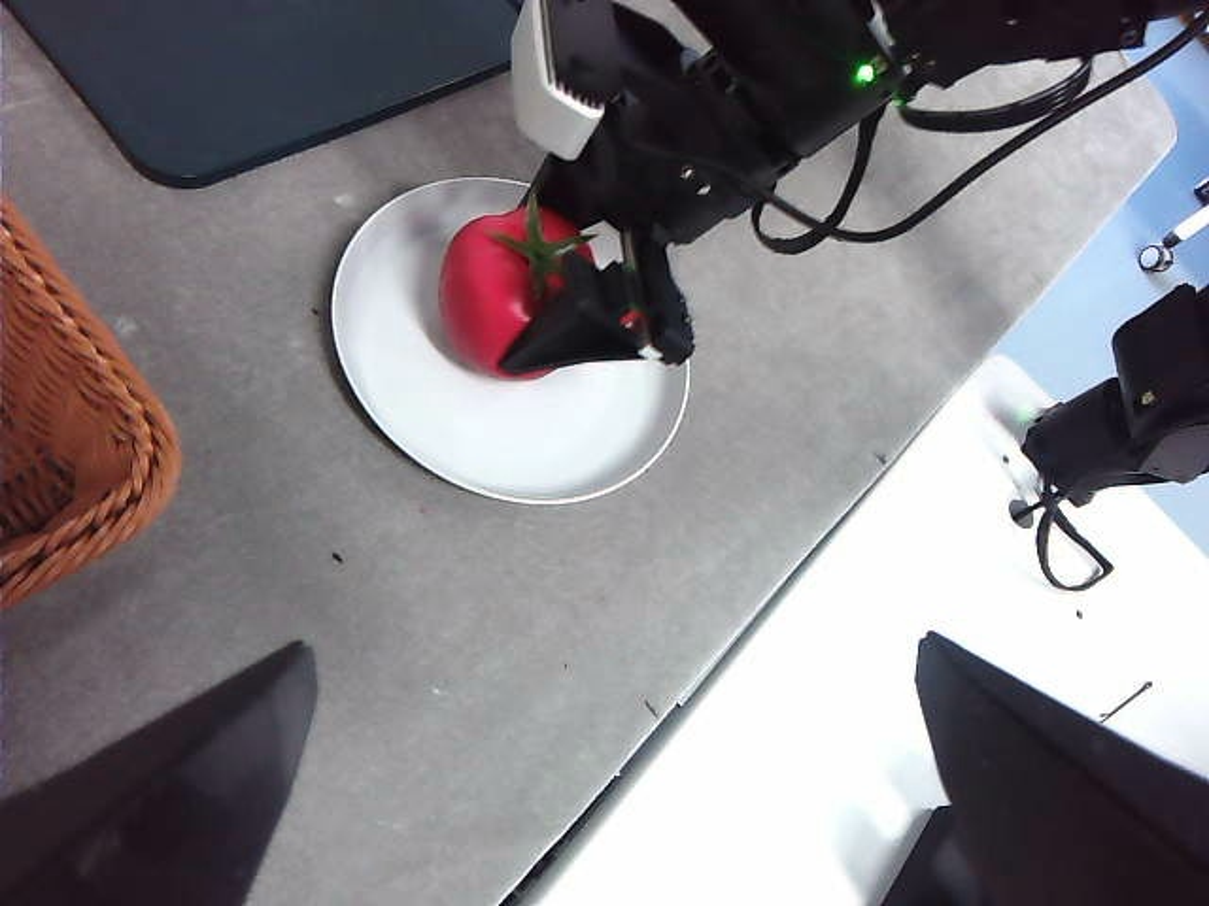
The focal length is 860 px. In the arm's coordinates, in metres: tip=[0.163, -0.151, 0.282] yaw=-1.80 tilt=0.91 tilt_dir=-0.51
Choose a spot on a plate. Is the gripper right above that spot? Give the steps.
Plate: at (548, 444)
Going straight down, the gripper lands at: (403, 832)
Offset right in the image ≈ 0.049 m
Offset up in the image ≈ 0.180 m
Image right, in the arm's axes = (cos(yaw), sin(yaw)) = (cos(-1.80), sin(-1.80)) = (-0.227, -0.974)
Image up, in the arm's axes = (-sin(yaw), cos(yaw)) = (0.974, -0.227)
Move = offset right * image right + offset up * image up = 0.049 * (-0.227, -0.974) + 0.180 * (0.974, -0.227) = (0.164, -0.089) m
Target = tip + move = (0.163, -0.151) + (0.164, -0.089) = (0.327, -0.240) m
Distance to move = sqrt(0.164^2 + (-0.089)^2) = 0.187 m
Lined up (within 0.02 m)? 0.187 >= 0.02, so no
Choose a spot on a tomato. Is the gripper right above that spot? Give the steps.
Tomato: at (488, 287)
Going straight down, the gripper lands at: (403, 832)
Offset right in the image ≈ 0.004 m
Offset up in the image ≈ 0.222 m
Image right, in the arm's axes = (cos(yaw), sin(yaw)) = (cos(-1.80), sin(-1.80)) = (-0.227, -0.974)
Image up, in the arm's axes = (-sin(yaw), cos(yaw)) = (0.974, -0.227)
Move = offset right * image right + offset up * image up = 0.004 * (-0.227, -0.974) + 0.222 * (0.974, -0.227) = (0.215, -0.054) m
Target = tip + move = (0.163, -0.151) + (0.215, -0.054) = (0.378, -0.205) m
Distance to move = sqrt(0.215^2 + (-0.054)^2) = 0.222 m
Lined up (within 0.02 m)? 0.222 >= 0.02, so no
